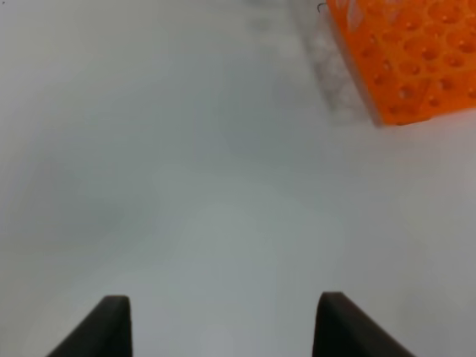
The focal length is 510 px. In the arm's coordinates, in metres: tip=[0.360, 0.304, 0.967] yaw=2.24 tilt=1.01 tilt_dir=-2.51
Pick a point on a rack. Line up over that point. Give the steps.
Rack: at (408, 60)
Spot straight below the gripper: below the picture
Offset right in the picture ≈ 0.158 m
Offset up in the picture ≈ 0.270 m
Picture right, in the arm's axes = (cos(yaw), sin(yaw)) = (cos(2.24), sin(2.24)) = (-0.620, 0.784)
Picture up, in the arm's axes = (-sin(yaw), cos(yaw)) = (-0.784, -0.620)
Move = offset right * picture right + offset up * picture up = 0.158 * (-0.620, 0.784) + 0.270 * (-0.784, -0.620) = (-0.310, -0.044) m
Target = tip + move = (0.360, 0.304) + (-0.310, -0.044) = (0.050, 0.260) m
Length of the move = sqrt((-0.310)^2 + (-0.044)^2) = 0.313 m
Lined up before the move (within 0.02 m)? 0.313 >= 0.02, so no
